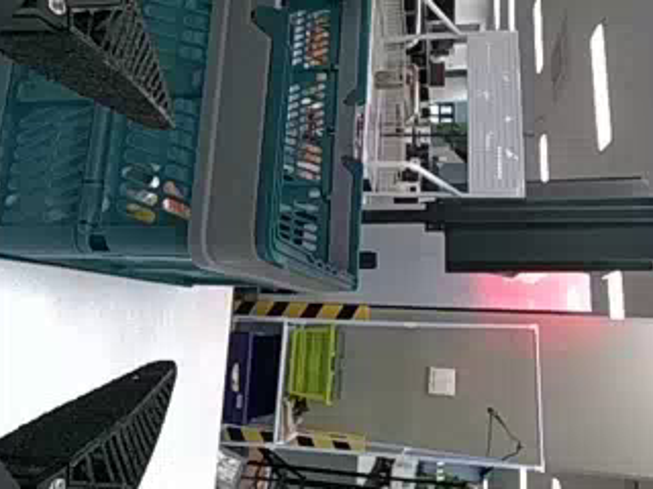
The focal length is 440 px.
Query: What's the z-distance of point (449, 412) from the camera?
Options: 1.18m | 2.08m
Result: 2.08m
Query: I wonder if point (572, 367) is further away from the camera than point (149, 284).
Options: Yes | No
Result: Yes
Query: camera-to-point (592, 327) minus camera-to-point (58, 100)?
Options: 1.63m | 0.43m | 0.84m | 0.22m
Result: 1.63m
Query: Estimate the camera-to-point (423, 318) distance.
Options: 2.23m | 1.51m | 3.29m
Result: 2.23m
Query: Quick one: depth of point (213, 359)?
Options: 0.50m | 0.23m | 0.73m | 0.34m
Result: 0.73m
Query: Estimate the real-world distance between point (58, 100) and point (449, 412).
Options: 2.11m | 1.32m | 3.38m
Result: 2.11m
